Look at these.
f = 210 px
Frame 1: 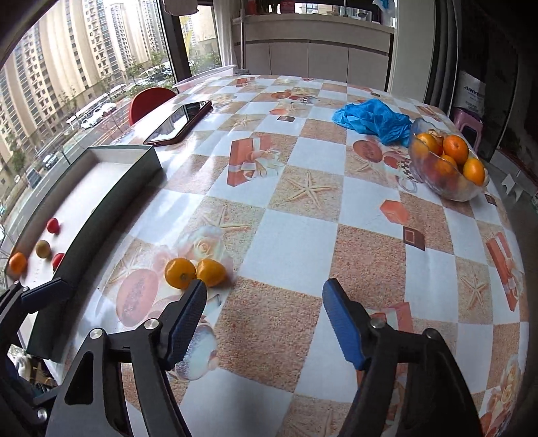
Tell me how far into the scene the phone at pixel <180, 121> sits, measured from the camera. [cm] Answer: Maybe 31.0 cm.
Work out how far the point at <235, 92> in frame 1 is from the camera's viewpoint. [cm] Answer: 40.9 cm or so.
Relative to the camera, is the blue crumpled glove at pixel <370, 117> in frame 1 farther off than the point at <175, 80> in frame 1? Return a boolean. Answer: False
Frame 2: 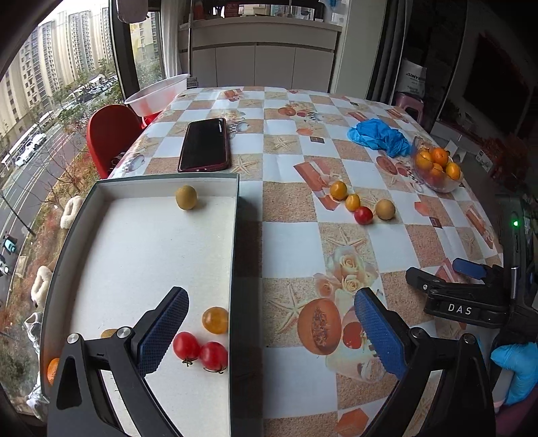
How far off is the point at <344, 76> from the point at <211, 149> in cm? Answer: I get 142.2 cm.
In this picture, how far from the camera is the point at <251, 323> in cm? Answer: Around 16.8 cm.
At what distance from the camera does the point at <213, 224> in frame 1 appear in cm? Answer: Maybe 17.6 cm.
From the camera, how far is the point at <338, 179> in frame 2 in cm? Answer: 28.4 cm, roughly.
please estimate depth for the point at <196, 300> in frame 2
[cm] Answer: 17.2 cm, roughly.
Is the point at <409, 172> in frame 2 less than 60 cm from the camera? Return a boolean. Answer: True
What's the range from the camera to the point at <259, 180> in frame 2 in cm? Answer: The point at <259, 180> in frame 2 sits about 27.0 cm away.
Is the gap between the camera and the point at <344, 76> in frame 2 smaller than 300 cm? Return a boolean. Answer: True
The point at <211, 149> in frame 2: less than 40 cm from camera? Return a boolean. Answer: True
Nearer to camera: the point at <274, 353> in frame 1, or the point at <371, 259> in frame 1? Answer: The closer one is the point at <274, 353> in frame 1.
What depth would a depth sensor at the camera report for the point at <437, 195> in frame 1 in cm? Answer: Looks like 17.9 cm.
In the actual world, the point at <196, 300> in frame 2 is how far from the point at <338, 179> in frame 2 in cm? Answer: Just about 24.2 cm.
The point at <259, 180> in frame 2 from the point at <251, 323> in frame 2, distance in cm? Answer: 17.9 cm
